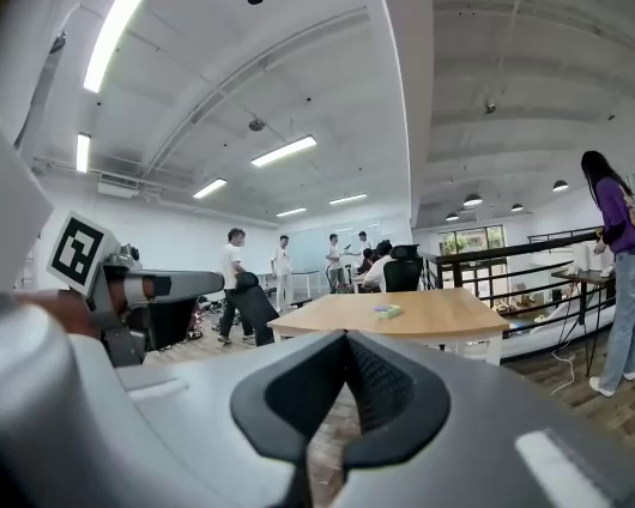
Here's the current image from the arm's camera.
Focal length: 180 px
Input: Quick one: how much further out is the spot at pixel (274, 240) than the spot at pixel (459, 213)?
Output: Around 6.8 feet, I think.
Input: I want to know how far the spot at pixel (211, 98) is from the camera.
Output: Close to 6.4 feet.
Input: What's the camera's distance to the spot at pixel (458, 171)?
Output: Roughly 13.9 feet.
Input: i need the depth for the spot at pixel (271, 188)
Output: 18.6 feet or so.
